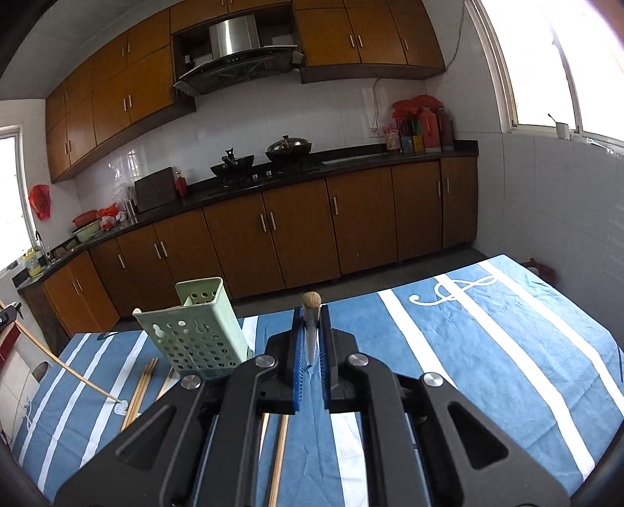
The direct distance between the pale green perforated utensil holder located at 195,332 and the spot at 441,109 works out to 2.04 metres.
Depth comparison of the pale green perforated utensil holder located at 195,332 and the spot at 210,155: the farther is the spot at 210,155.
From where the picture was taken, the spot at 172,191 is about 1.65 metres away.
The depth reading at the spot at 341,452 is 0.18 metres.
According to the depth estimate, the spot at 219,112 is 1.54 metres from the camera.
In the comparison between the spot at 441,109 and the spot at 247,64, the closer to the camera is the spot at 247,64.
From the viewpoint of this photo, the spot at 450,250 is 1.68 metres away.
